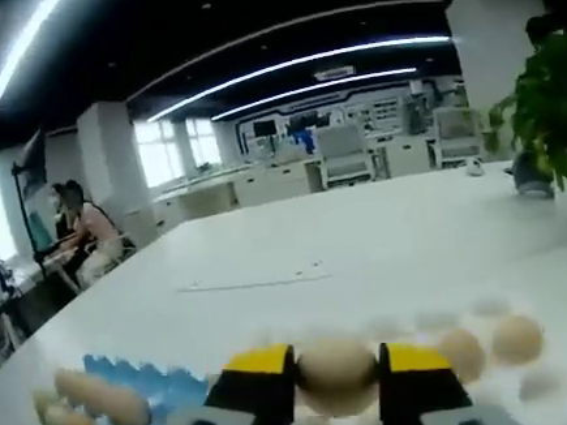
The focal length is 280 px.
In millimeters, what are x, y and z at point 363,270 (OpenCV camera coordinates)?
(113, 84, 377)

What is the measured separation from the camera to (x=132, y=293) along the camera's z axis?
53.6cm

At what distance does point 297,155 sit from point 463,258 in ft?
8.271

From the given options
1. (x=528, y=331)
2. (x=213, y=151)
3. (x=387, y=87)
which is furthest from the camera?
(x=213, y=151)

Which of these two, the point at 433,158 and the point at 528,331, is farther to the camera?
the point at 433,158

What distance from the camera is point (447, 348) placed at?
144mm

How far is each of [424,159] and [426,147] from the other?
0.112 meters

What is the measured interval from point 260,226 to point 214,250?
161 mm

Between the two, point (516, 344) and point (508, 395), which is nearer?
point (508, 395)

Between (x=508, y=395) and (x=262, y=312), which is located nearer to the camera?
(x=508, y=395)

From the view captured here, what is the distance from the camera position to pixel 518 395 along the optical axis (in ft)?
0.293

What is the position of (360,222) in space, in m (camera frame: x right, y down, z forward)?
(0.164, 0.021, 0.570)

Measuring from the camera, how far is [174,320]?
38.6 cm

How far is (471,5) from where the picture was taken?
6.337 ft

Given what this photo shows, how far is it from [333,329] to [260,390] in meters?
0.226

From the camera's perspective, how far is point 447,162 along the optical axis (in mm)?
2116

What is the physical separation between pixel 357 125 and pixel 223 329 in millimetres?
2258

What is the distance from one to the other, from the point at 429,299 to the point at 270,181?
244.7cm

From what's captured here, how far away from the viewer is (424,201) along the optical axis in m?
0.584

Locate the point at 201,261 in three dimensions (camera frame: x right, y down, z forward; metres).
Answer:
(-0.196, 0.112, 0.619)

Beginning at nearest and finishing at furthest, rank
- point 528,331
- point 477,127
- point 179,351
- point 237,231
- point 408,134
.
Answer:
point 528,331, point 179,351, point 237,231, point 477,127, point 408,134

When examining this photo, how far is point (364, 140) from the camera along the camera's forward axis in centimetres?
229.6

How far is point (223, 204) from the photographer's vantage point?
12.181 feet
